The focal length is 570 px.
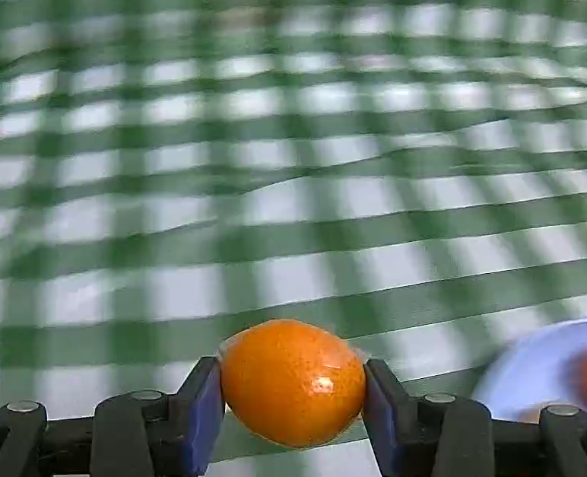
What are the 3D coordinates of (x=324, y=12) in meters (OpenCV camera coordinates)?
(0.028, -0.207, 0.489)

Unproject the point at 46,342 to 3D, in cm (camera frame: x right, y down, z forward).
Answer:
(-13.0, 5.5, 27.4)

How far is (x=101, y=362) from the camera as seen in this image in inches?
10.75

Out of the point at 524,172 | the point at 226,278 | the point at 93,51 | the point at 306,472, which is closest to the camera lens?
the point at 306,472

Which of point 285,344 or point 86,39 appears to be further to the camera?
point 86,39

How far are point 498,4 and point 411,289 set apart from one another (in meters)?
0.360

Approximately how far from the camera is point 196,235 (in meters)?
0.336

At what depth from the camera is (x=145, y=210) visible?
1.137 feet

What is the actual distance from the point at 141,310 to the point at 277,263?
3.32 inches

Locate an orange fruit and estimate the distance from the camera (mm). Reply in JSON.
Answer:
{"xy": [291, 383], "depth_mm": 133}

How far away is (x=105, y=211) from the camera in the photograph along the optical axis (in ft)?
1.124

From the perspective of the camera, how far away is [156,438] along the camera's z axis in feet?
0.324

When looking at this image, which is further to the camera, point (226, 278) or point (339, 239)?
point (339, 239)

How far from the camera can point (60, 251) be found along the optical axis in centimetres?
31.5

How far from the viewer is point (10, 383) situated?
9.97 inches

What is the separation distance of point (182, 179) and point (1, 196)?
125mm

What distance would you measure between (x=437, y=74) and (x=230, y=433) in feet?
1.225

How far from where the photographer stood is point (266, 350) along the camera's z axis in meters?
0.139
